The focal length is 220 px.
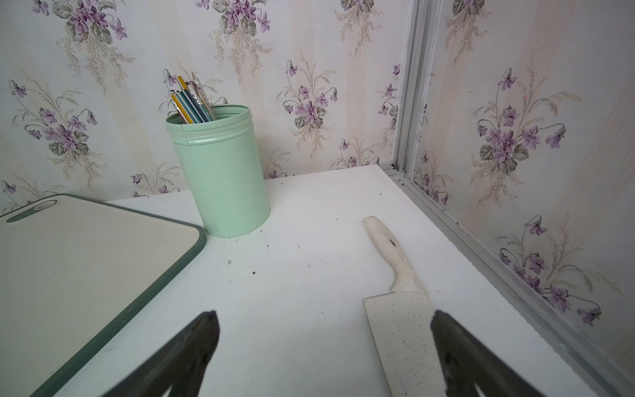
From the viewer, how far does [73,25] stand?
0.343m

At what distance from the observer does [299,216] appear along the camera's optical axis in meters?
0.366

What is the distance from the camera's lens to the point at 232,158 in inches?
11.27

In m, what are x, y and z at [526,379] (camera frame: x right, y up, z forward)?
(0.168, -0.136, 0.178)

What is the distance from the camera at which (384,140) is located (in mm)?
528

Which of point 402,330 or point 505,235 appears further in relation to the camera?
point 505,235

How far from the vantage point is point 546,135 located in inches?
10.52

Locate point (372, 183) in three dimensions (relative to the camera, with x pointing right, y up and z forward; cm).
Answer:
(11.3, 2.7, 45.2)

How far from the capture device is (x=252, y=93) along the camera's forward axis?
0.429 meters

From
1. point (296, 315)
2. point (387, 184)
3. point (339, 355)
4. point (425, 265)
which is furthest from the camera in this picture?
point (387, 184)

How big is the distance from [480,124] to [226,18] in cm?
44.5

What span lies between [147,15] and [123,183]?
29.7cm

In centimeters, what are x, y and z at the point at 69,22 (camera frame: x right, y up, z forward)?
(-38.0, 25.0, 34.0)

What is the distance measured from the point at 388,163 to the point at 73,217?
637 millimetres

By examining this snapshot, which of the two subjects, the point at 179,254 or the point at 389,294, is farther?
the point at 179,254

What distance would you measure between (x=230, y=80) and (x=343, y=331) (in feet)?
1.391

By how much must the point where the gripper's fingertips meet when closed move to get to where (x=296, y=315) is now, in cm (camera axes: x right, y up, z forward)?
(-2.2, -6.2, 13.4)

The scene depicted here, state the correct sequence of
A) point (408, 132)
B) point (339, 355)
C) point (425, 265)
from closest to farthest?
1. point (339, 355)
2. point (425, 265)
3. point (408, 132)

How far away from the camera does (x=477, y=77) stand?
1.128 feet

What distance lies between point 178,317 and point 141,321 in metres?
0.038

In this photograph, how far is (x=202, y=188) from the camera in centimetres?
29.4

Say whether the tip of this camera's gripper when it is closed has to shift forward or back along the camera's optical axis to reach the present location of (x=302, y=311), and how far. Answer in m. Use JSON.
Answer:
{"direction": "forward", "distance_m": 0.137}

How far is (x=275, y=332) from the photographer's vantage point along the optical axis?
0.215 metres

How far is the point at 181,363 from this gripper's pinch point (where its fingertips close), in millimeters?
51

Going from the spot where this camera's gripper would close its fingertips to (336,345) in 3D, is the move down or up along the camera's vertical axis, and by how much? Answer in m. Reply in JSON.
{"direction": "down", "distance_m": 0.076}

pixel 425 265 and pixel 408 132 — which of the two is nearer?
pixel 425 265

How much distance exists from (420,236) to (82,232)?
20.37 inches
